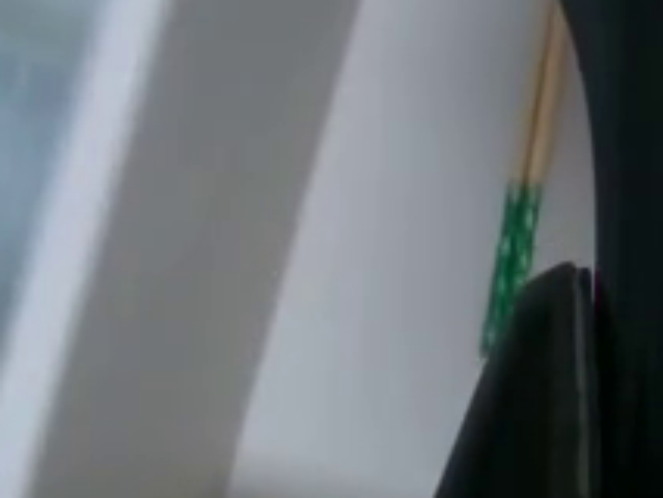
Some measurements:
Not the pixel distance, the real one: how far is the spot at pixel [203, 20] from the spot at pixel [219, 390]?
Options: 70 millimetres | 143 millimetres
143 millimetres
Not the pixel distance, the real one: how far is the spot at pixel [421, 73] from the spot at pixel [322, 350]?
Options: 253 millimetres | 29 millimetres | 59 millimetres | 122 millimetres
122 millimetres
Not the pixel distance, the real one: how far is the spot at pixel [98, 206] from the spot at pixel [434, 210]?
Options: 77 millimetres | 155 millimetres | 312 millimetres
155 millimetres
